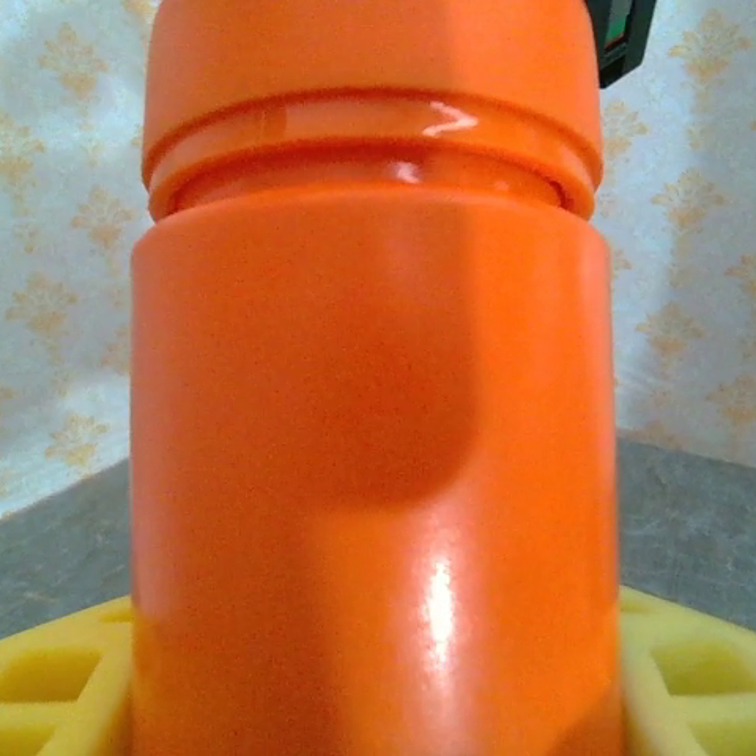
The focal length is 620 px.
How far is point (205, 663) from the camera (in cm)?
5.3
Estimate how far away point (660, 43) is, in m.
0.529
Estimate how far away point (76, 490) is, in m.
0.547
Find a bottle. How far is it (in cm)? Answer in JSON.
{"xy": [370, 394], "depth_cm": 4.9}
